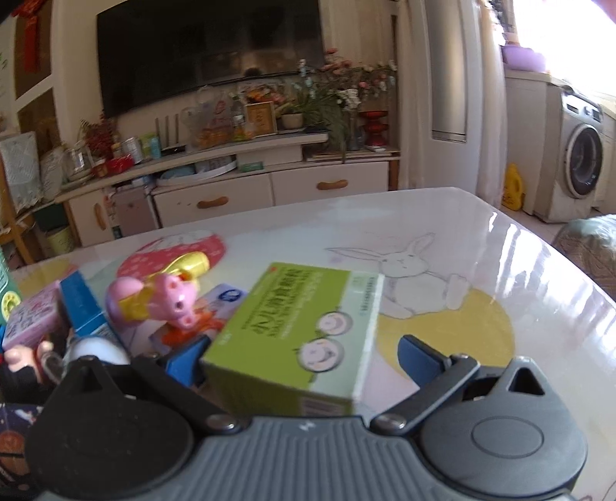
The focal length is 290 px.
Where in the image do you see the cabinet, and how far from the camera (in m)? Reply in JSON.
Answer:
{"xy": [266, 190], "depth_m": 1.164}

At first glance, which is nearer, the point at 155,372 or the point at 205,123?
the point at 155,372

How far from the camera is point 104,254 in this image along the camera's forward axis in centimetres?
33.2

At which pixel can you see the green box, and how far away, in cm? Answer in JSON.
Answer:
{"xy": [300, 339], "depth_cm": 10.5}

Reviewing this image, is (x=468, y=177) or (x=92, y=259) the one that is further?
(x=468, y=177)

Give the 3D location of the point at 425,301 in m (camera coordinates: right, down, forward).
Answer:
(0.089, 0.023, 0.203)

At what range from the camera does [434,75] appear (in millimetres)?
909

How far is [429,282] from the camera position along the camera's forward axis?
221 millimetres

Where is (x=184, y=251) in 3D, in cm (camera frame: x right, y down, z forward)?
(-14.2, -2.2, 30.9)

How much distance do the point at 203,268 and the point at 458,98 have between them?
122.3 centimetres

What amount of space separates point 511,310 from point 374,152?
1.143 m

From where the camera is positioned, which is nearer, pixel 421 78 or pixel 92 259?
pixel 92 259

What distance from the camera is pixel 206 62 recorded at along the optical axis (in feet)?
3.386

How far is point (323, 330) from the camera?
0.353ft

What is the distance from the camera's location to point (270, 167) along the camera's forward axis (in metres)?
1.144

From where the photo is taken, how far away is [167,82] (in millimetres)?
1046

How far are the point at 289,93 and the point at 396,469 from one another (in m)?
1.462

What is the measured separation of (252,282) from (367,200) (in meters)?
0.216

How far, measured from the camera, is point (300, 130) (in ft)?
3.788
